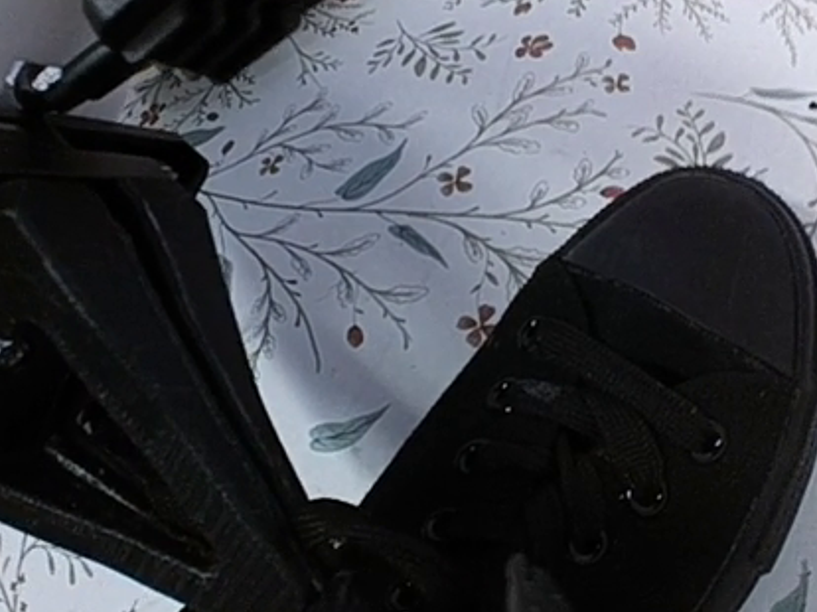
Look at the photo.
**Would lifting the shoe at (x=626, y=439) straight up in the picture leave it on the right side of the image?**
yes

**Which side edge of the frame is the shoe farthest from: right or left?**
left

